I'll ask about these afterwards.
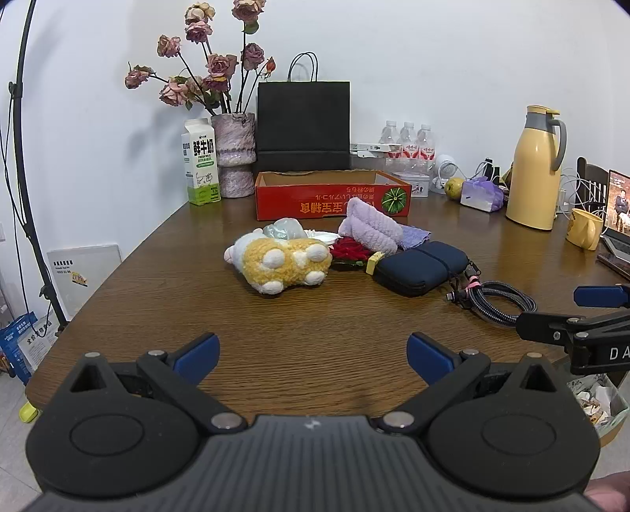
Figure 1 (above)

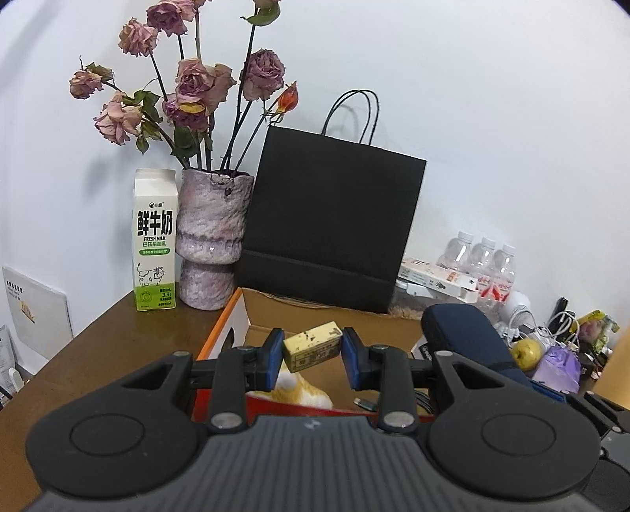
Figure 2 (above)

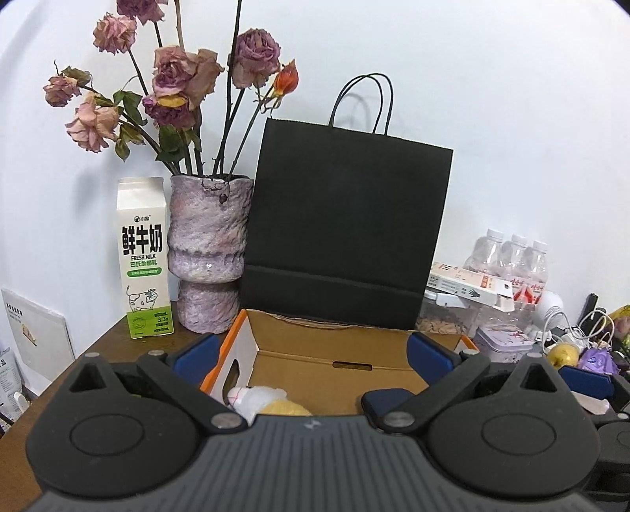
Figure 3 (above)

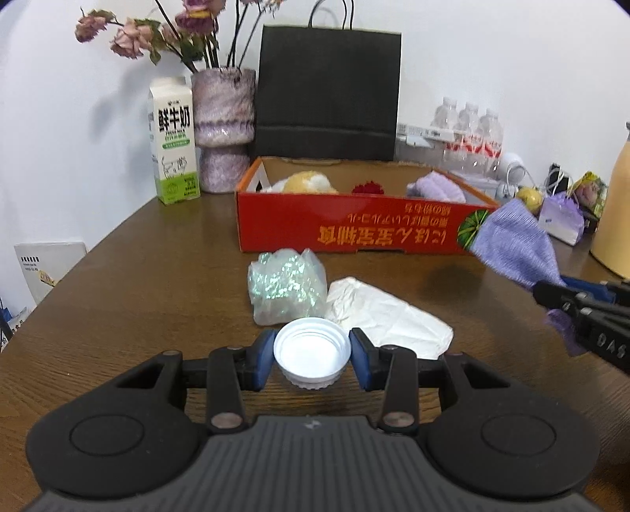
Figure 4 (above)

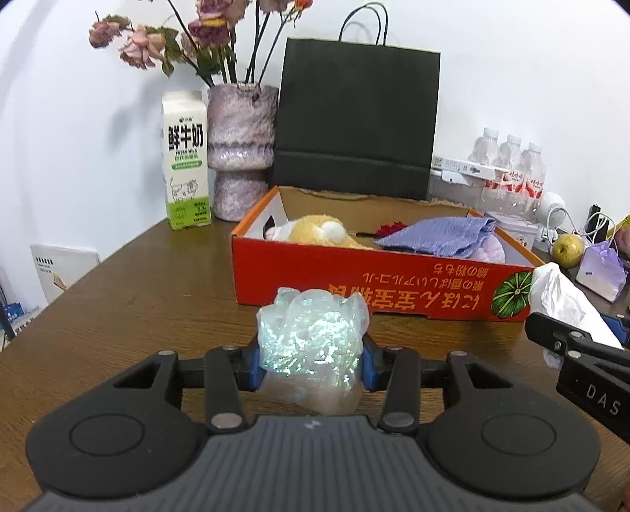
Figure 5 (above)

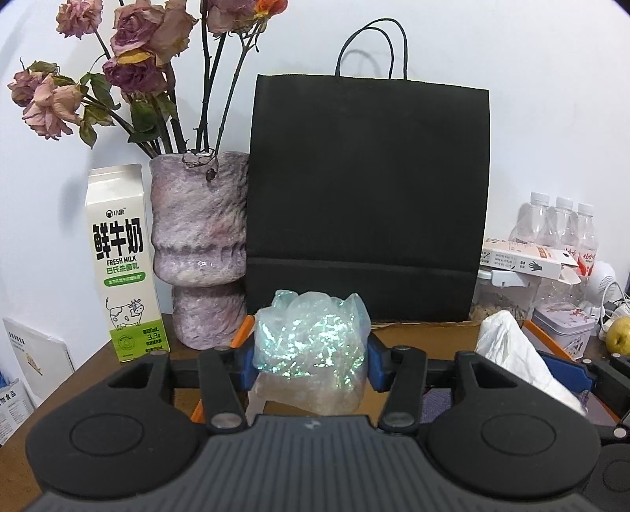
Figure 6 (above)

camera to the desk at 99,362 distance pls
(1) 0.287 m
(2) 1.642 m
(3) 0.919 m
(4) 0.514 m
(1)
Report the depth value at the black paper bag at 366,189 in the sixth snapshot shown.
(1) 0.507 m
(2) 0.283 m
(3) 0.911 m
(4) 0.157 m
(2)
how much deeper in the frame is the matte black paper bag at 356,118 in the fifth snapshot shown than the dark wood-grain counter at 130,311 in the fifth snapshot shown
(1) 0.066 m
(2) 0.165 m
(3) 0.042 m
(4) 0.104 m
(2)
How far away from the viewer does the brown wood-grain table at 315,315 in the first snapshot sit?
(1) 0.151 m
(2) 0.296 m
(2)
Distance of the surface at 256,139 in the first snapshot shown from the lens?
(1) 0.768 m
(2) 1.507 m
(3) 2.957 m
(1)
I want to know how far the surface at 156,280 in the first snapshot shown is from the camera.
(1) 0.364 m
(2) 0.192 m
(1)
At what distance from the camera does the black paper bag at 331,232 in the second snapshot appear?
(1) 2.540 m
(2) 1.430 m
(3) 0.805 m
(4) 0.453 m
(4)
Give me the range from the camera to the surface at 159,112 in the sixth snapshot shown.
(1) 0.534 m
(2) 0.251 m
(2)
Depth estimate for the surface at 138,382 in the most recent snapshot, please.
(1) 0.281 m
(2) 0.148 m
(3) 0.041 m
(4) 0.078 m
(4)
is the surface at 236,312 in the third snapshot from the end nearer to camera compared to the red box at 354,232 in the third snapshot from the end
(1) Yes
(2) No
(1)
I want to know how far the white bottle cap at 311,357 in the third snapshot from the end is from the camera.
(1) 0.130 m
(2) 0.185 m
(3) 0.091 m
(1)
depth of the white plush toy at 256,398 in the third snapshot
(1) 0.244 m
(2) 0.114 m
(1)
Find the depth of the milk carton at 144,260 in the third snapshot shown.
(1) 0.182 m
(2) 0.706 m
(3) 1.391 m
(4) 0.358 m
(4)
